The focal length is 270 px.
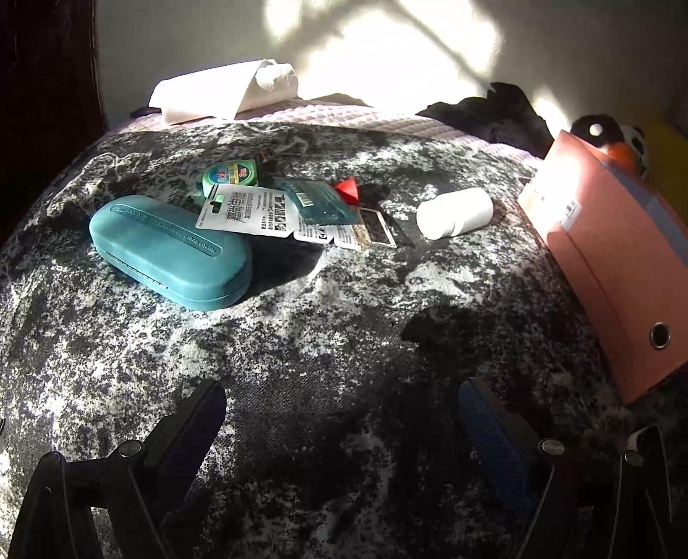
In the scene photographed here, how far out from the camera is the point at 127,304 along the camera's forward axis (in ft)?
0.627

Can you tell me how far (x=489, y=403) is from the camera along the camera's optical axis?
0.090 m

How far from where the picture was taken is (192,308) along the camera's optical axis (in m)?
0.194

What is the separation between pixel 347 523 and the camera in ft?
0.434

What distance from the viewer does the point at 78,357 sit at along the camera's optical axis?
15.6 centimetres

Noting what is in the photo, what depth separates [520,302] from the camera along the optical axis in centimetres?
25.8

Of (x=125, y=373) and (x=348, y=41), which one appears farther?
(x=348, y=41)

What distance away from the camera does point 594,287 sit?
25.9 centimetres

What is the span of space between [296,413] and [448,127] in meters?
0.580

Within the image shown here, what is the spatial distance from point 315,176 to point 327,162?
0.116ft

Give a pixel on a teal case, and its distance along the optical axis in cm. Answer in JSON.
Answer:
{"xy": [170, 252], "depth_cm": 18.8}

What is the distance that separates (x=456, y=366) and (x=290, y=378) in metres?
0.114

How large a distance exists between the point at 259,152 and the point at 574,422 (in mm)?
425

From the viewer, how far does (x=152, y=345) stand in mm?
176

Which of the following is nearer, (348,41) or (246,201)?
(246,201)

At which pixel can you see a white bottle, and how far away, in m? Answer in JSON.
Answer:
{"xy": [456, 214], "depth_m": 0.281}

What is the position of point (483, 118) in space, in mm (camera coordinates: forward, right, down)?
(536, 294, -355)

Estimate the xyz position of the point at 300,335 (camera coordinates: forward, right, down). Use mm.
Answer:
(204, -28, 31)

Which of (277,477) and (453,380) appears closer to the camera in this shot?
(277,477)

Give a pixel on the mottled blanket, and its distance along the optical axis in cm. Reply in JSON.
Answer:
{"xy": [327, 327], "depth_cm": 21.0}
